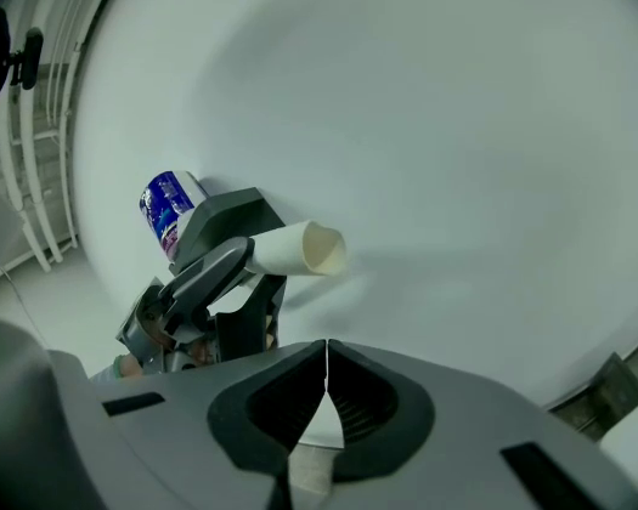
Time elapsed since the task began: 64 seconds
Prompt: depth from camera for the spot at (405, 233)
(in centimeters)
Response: Approximately 20.3 centimetres

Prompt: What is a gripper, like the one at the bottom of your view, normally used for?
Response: A gripper is normally used for grasping and holding objects.

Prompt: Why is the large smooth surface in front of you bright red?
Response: The large smooth surface isn't red; it is a pale whitish-grey.

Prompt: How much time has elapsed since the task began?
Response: 64 seconds have elapsed since the task began.

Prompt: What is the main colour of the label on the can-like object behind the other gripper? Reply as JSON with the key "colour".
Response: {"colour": "blue"}

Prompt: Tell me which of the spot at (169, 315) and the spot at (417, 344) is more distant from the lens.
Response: The spot at (417, 344)

